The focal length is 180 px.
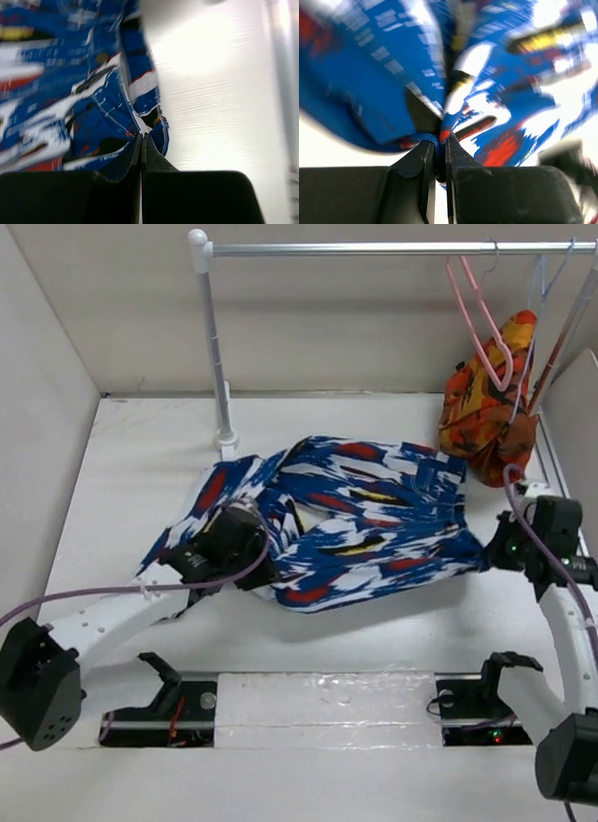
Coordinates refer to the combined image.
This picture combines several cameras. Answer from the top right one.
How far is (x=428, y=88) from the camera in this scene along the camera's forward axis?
12.8cm

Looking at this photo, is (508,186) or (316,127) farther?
(316,127)

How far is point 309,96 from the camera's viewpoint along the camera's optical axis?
13.5 cm

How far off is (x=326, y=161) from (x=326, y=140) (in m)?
0.025

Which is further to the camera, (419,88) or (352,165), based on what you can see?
(352,165)

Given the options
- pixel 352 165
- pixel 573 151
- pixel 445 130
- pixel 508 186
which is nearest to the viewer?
pixel 508 186

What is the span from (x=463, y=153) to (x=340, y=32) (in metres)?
0.118

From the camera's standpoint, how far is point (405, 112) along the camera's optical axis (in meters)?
0.130

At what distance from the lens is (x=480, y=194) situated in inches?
1.23

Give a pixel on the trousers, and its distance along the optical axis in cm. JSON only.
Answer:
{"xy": [369, 84], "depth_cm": 13.1}

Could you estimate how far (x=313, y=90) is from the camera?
0.438ft

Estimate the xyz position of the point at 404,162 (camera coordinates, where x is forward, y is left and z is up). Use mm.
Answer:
(83, 21, -22)

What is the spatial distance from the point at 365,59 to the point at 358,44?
0.012m

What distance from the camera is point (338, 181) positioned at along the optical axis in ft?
0.106

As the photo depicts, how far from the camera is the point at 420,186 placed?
73 millimetres

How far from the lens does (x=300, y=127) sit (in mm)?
164

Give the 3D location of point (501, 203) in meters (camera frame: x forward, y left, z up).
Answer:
(0.030, -0.008, -0.015)

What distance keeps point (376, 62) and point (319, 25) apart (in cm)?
4.6
